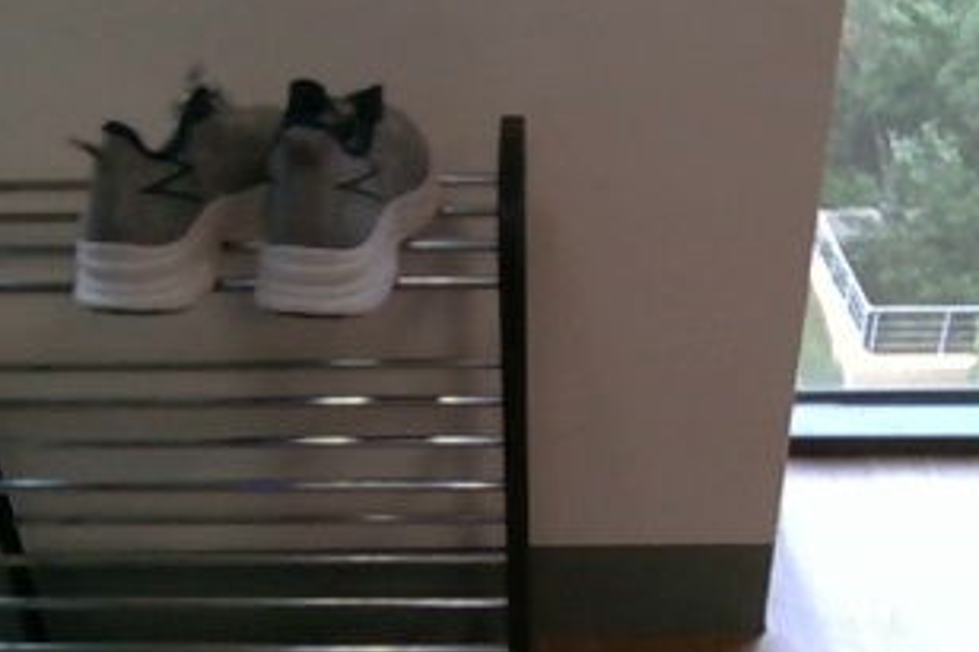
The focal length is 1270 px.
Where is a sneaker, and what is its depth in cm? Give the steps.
Location: (351, 166)
Opposite edges: (339, 311), (363, 90)
Size in pixels = √((363 - 339)² + (311 - 90)²) = 222 px
True size ≈ 14.3 cm
Depth = focal length · true size / size in pixels = 1270 · 14.3 / 222 = 81.8 cm
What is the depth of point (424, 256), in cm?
95.1
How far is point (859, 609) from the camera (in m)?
1.27
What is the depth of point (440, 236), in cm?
93.6
